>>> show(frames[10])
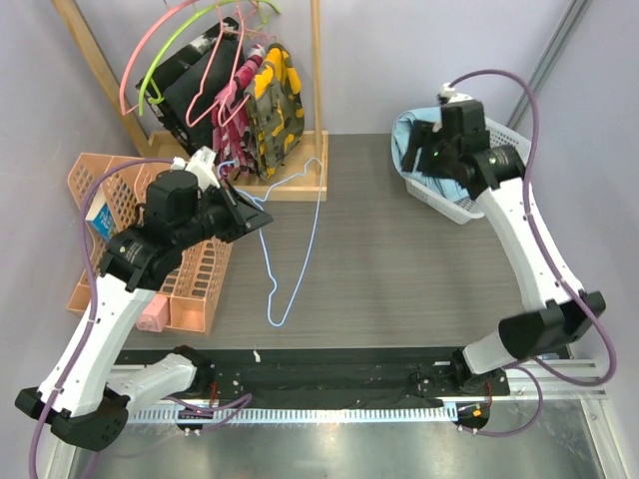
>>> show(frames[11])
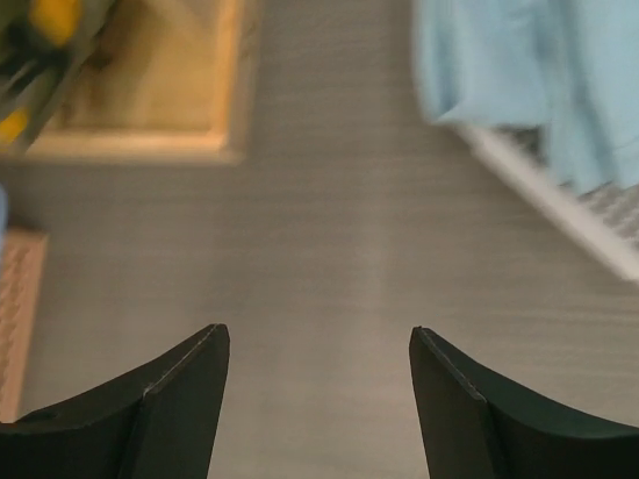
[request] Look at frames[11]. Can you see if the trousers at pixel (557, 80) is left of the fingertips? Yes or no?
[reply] No
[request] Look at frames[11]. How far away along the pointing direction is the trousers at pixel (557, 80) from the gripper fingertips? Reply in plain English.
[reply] Something like 0.26 metres.
